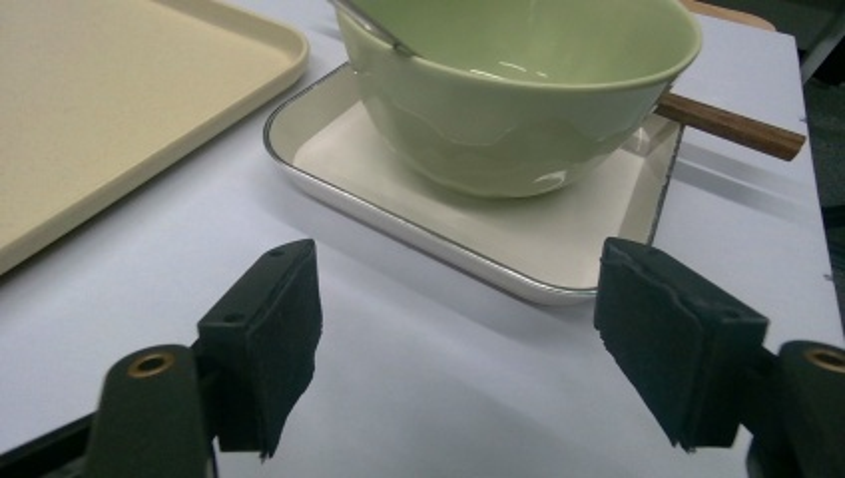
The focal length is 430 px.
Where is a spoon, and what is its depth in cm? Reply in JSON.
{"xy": [738, 128], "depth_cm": 18.2}
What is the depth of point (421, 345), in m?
0.136
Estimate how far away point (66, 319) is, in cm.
13.3
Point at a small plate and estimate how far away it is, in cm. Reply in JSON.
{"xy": [523, 243], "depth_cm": 16.3}
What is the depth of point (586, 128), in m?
0.122
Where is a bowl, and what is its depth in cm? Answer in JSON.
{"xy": [503, 94], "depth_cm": 11.1}
